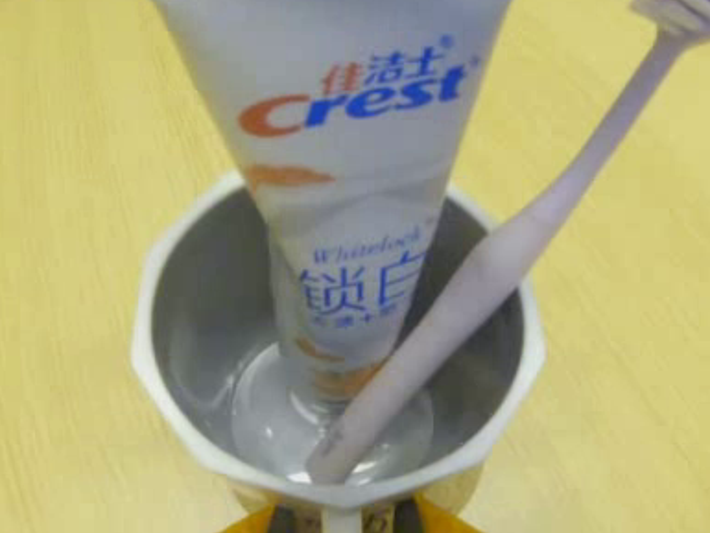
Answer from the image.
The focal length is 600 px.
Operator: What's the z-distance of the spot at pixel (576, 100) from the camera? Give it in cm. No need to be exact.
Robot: about 33 centimeters
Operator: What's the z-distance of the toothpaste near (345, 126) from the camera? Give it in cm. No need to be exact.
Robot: about 7 centimeters
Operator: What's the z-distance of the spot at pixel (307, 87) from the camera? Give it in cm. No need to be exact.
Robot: about 6 centimeters
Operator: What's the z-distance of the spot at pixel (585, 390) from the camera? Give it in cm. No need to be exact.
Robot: about 23 centimeters
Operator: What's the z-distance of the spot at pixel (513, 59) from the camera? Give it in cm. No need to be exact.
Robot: about 35 centimeters
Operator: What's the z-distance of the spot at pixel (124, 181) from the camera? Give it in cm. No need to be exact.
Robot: about 27 centimeters
